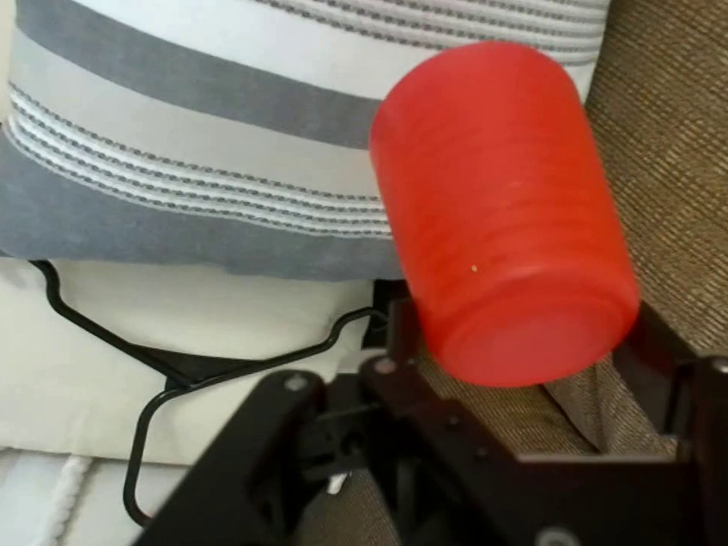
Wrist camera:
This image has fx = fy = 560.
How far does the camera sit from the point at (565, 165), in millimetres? The point at (565, 165) sits about 147 mm away.
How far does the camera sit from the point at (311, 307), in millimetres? The point at (311, 307) sits about 387 mm away.
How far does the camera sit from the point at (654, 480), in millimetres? The point at (654, 480) sits about 87 mm away.
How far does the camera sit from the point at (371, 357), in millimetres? The point at (371, 357) sits about 127 mm away.
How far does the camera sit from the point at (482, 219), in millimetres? The point at (482, 219) sits about 142 mm away.
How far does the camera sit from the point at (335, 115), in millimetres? The point at (335, 115) sits about 245 mm away.
